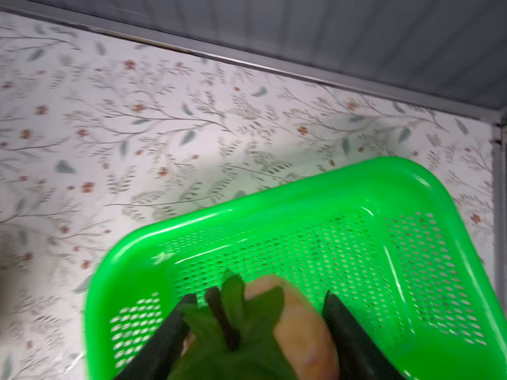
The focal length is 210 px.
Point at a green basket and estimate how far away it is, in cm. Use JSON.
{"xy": [360, 231], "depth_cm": 30.4}
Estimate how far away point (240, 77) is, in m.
0.35
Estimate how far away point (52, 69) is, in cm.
34.3
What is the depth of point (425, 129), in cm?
34.7
